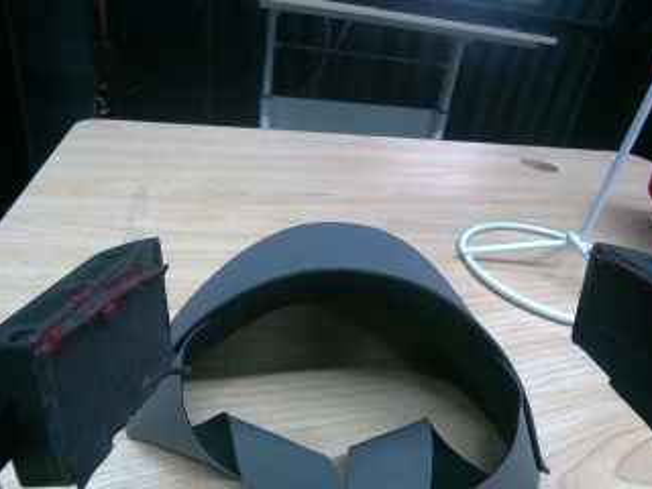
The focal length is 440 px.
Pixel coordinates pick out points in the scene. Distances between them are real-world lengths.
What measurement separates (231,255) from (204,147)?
0.21 meters

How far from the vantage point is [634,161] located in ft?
2.19

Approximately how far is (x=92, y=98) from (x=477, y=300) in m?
1.42

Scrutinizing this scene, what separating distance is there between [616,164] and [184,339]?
0.28 m

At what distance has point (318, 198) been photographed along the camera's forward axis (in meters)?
0.38

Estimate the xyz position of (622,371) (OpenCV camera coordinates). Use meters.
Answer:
(0.055, 0.024, 0.081)

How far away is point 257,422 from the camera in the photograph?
0.589 feet

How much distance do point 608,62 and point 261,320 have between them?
1622 millimetres

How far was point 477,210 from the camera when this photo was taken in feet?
1.31

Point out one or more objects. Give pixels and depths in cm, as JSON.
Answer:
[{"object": "visor", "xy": [347, 276], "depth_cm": 15.7}]

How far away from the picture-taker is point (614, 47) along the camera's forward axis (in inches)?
54.14

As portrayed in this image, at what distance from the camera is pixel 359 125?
6.083ft

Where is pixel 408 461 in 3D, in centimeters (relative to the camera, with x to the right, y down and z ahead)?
(2.9, 7.6, 15.5)

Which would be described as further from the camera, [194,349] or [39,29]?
[39,29]

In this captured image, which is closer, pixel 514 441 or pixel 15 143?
pixel 514 441

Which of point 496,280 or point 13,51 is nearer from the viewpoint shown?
point 496,280

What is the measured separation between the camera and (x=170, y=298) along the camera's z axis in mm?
239

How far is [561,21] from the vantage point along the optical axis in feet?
4.16
